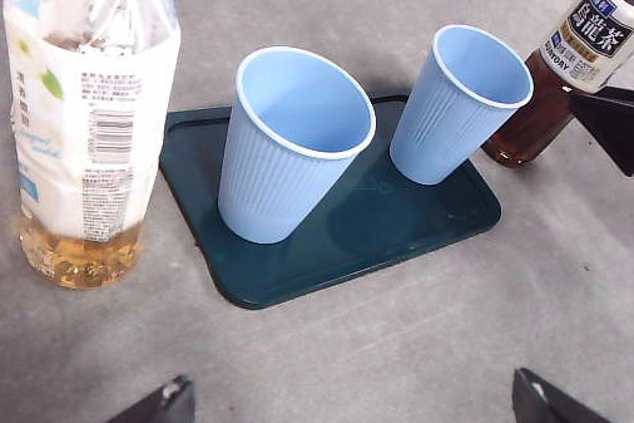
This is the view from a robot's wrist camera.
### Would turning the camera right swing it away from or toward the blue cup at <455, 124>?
Toward

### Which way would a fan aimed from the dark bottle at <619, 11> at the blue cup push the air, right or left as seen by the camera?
Left

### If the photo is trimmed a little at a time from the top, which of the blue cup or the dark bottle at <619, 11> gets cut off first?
The dark bottle

